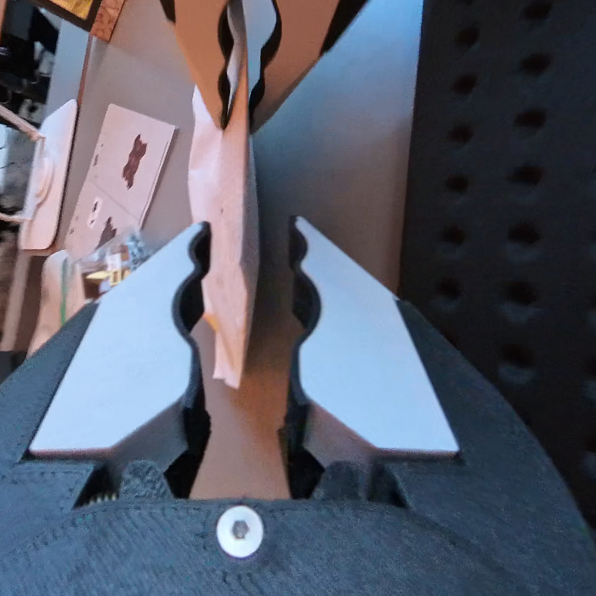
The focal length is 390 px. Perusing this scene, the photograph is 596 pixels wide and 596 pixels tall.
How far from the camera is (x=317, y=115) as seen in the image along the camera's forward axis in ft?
0.777

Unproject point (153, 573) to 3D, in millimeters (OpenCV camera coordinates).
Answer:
(-18, 32, 48)

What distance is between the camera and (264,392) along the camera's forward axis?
0.246 m

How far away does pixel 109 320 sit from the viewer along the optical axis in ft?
0.281

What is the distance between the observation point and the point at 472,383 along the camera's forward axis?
8.1cm

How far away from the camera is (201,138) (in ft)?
0.771

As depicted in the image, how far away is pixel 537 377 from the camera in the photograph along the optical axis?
0.146 meters

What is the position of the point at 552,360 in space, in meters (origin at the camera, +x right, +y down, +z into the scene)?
(0.082, 0.019, 0.144)

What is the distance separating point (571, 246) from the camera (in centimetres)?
14.2

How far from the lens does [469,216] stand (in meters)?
0.161

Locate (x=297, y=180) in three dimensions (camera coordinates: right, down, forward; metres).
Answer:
(-0.003, -0.077, 0.243)

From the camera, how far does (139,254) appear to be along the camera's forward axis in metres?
0.309
